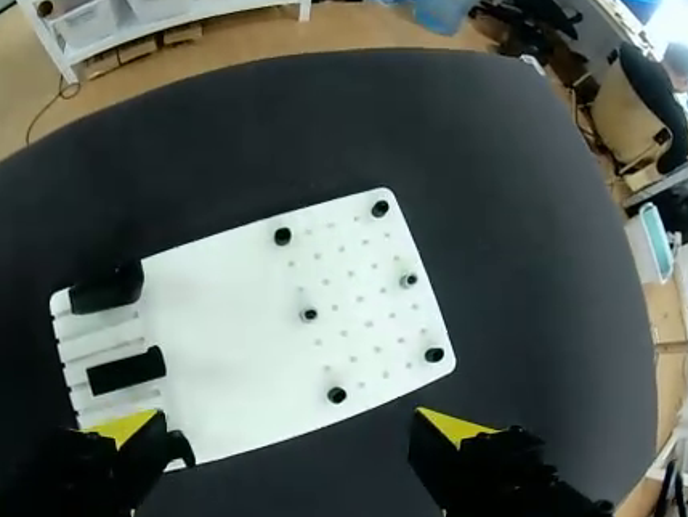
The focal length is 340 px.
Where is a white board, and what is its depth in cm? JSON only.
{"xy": [254, 370], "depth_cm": 23.1}
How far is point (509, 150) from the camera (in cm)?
29.4
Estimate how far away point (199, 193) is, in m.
0.256
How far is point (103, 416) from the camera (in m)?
0.213
